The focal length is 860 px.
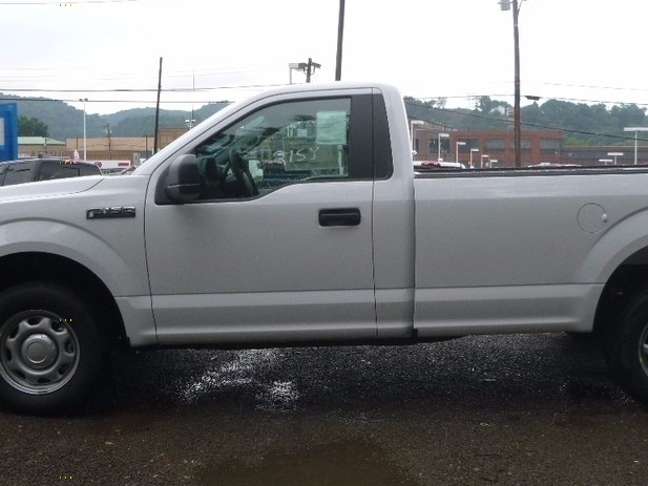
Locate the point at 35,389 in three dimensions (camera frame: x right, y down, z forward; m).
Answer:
(-1.72, 0.87, 5.32)

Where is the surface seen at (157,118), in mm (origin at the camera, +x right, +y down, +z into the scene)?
(-9671, -7288, 50322)

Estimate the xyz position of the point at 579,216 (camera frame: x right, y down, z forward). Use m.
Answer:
(1.51, -0.15, 4.98)

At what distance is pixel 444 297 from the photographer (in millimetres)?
5075

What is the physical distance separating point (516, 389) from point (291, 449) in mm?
1802

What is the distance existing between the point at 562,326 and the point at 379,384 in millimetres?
1452

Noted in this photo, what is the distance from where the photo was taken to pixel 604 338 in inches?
206

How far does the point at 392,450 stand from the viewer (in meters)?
4.73

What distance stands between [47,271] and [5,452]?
3.68 ft

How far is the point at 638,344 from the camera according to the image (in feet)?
16.5

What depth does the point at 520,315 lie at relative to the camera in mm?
5105

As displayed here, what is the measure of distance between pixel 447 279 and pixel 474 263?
181 millimetres

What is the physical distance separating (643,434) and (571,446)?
19.0 inches

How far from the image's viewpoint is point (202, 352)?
279 inches

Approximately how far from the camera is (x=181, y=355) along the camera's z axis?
7.03m

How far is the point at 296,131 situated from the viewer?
522 centimetres

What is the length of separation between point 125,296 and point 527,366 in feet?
9.90

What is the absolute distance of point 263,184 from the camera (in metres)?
5.15
